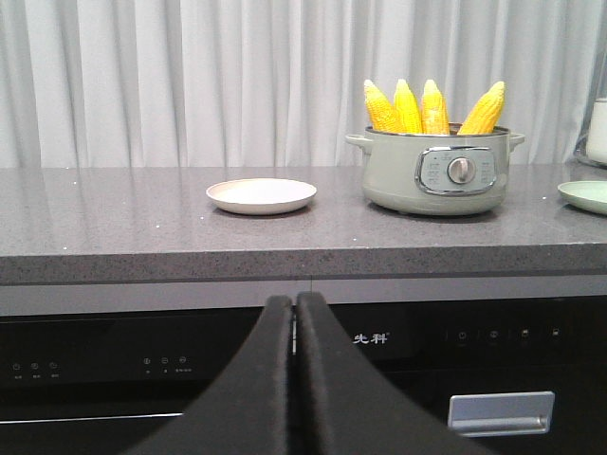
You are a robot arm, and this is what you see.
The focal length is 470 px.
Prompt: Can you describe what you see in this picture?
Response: A kitchen counter holds a pale shallow plate, a grey-green pot with ears of corn sticking out of it and a light green dish at the right, with white curtain-like panels behind and dark cabinets below.

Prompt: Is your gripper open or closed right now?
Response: It looks closed

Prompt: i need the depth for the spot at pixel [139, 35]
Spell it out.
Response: One thousand one hundred twenty millimetres

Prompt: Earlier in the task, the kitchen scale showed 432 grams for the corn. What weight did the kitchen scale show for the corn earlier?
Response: 432 grams

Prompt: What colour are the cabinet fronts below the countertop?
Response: Black

